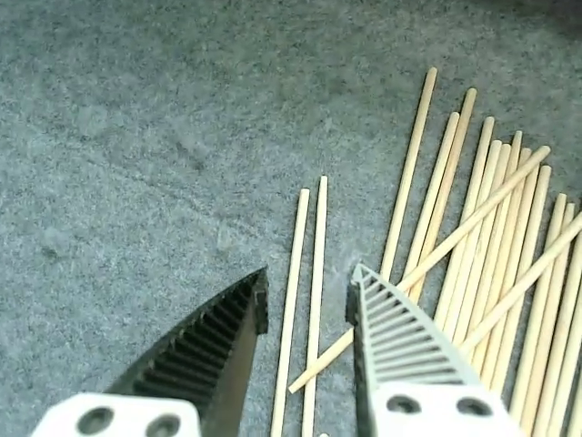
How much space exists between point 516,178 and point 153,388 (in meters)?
0.213

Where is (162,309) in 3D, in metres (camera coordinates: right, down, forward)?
(-0.072, 0.051, 0.232)

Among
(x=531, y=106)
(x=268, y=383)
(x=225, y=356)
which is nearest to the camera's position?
(x=225, y=356)

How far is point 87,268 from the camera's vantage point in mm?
242

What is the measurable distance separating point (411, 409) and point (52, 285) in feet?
0.757

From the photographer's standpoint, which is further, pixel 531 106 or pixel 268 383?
pixel 531 106

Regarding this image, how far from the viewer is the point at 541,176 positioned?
22.5 centimetres

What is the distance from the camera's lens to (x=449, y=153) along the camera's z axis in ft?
0.775

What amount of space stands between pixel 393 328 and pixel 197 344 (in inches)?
1.86

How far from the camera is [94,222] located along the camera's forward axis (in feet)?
0.815

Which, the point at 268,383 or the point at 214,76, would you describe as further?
the point at 214,76

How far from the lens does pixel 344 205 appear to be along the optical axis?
0.775 ft

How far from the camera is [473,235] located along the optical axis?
0.221 meters

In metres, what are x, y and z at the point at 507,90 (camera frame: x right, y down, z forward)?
(0.129, -0.076, 0.244)

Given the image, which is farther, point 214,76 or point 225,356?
point 214,76

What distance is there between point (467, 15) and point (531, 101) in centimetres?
6.9

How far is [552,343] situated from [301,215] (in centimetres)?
14.2

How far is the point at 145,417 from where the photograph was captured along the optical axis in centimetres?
7.2

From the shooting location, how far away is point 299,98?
0.256 metres

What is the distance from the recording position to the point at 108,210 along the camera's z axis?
249 millimetres

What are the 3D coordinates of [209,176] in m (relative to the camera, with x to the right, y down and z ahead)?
(-0.049, -0.026, 0.249)

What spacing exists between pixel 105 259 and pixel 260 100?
13.4 cm

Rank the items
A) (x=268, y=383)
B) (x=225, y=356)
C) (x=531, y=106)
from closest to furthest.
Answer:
(x=225, y=356) < (x=268, y=383) < (x=531, y=106)
